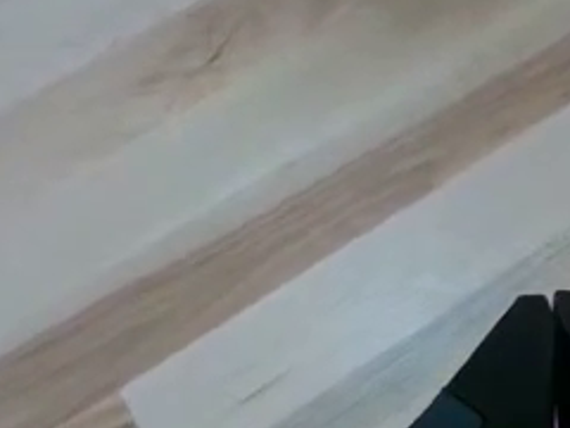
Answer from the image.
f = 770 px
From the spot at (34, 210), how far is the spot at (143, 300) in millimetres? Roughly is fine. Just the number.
61
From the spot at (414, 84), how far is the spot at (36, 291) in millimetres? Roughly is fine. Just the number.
171
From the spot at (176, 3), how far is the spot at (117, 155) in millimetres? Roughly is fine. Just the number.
74
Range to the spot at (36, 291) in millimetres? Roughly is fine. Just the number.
331
